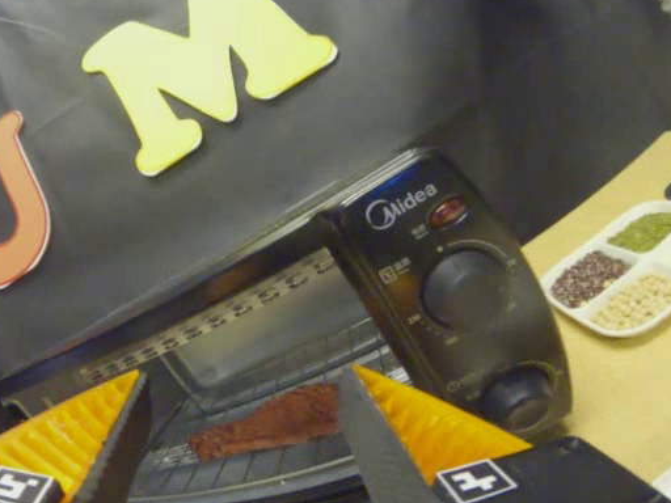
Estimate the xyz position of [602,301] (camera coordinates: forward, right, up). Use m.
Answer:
(0.301, 0.223, -0.051)

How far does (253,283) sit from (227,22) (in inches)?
22.36

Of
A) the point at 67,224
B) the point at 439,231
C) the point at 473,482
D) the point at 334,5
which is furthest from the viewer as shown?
the point at 67,224

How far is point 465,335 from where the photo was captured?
166 mm

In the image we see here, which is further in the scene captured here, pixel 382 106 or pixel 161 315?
pixel 382 106

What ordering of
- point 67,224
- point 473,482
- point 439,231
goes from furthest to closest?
point 67,224, point 439,231, point 473,482

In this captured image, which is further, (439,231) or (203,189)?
(203,189)

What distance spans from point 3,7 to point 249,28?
575 mm

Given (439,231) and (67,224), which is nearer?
(439,231)

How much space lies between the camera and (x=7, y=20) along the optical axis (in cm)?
54.1

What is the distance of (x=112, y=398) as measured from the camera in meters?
0.119

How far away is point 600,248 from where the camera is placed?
1.238 feet

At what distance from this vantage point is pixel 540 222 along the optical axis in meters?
0.559

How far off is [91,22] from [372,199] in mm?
721

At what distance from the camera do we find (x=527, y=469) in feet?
0.259

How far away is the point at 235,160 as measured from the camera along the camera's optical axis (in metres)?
0.564

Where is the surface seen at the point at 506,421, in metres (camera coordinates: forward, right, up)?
(0.164, 0.078, -0.085)

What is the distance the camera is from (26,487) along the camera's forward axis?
5.7cm

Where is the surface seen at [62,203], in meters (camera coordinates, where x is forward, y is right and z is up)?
(0.576, -0.429, 0.082)

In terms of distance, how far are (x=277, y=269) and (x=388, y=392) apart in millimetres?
69

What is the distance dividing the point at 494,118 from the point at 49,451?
608mm

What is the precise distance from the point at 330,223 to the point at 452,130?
0.451 m

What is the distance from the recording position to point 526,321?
163 millimetres
